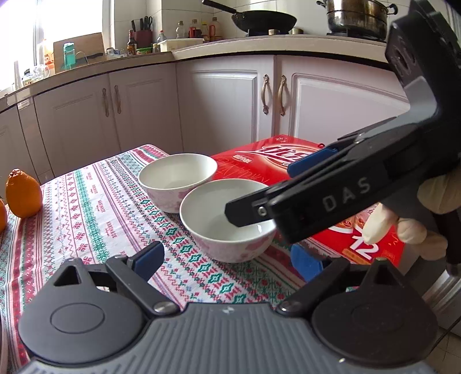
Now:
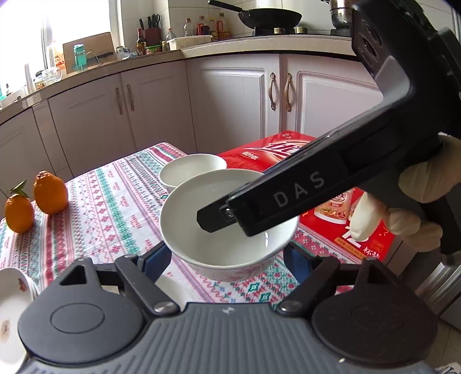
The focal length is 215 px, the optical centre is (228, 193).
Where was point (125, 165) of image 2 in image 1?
[105, 167]
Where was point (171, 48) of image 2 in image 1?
[162, 50]
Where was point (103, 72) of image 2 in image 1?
[91, 71]
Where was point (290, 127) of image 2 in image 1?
[284, 131]
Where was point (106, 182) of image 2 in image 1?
[83, 185]
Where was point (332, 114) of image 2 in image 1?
[329, 118]
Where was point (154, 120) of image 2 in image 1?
[141, 124]
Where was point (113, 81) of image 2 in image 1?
[101, 81]
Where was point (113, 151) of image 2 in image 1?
[97, 154]
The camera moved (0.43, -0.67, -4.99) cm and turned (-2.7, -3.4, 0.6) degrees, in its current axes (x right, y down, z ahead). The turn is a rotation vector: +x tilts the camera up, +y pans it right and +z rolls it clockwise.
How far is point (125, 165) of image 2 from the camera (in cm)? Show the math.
Same point in image 1: (105, 167)
Lens distortion: too large to triangulate
Estimated depth ≈ 48.8 cm
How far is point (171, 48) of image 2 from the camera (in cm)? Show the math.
Same point in image 1: (162, 50)
Lens distortion: too large to triangulate
Estimated depth ≈ 98.3 cm
